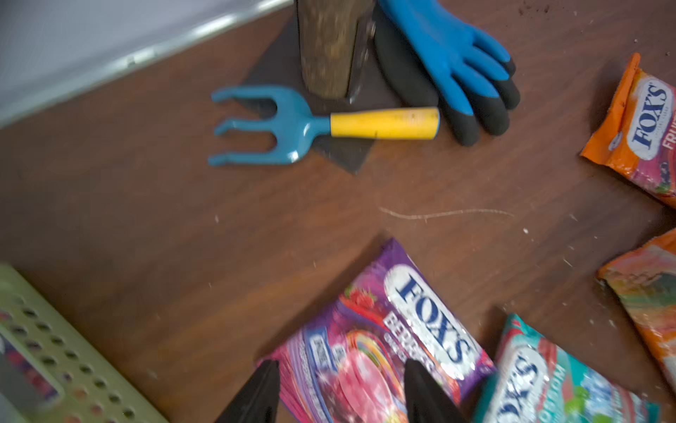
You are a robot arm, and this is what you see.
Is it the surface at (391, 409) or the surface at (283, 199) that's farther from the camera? The surface at (283, 199)
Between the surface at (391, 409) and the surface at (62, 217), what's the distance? 309 mm
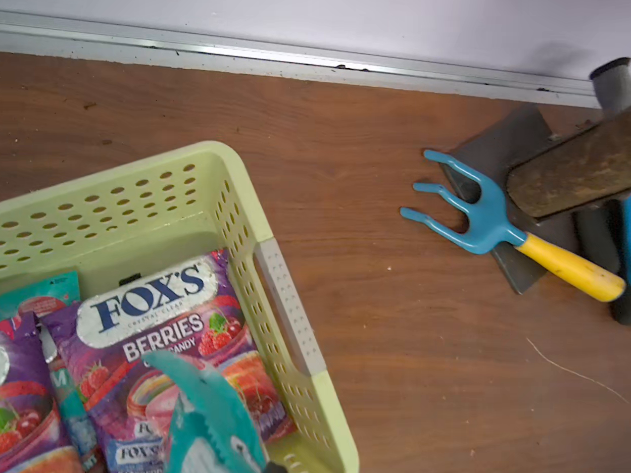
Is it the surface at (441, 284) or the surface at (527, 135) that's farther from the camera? The surface at (527, 135)
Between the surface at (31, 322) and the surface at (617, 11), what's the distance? 548 mm
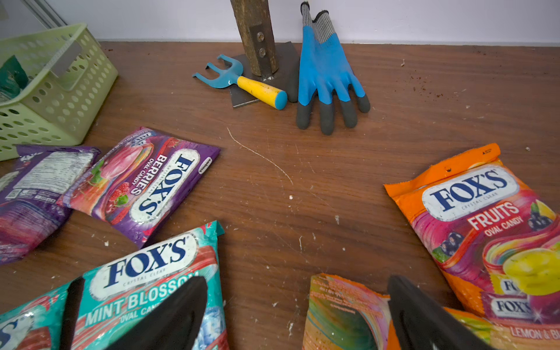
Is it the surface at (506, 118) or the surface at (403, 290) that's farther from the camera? The surface at (506, 118)
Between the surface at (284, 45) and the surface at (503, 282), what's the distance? 458 mm
